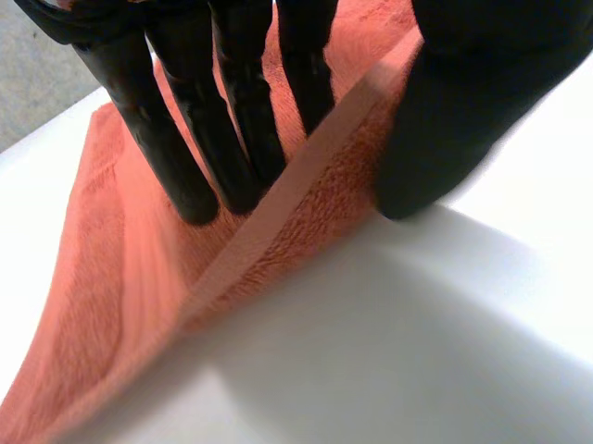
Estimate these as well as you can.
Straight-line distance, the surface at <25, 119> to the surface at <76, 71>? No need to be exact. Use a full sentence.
The Euclidean distance from the surface at <25, 119> to the surface at <76, 71> measures 4 inches.

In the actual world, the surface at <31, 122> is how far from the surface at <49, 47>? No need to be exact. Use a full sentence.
The distance of the surface at <31, 122> from the surface at <49, 47> is about 5 inches.

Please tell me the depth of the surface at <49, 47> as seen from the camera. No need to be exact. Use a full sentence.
The surface at <49, 47> lies at roughly 21 inches from the camera.

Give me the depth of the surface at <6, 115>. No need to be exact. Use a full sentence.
The depth of the surface at <6, 115> is 21 inches.

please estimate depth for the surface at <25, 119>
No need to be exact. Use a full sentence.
The photo places the surface at <25, 119> at a depth of 22 inches.

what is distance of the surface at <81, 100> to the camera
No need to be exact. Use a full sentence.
The photo places the surface at <81, 100> at a depth of 23 inches.

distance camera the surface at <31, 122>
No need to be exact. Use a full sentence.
The z-distance from the camera to the surface at <31, 122> is 22 inches.

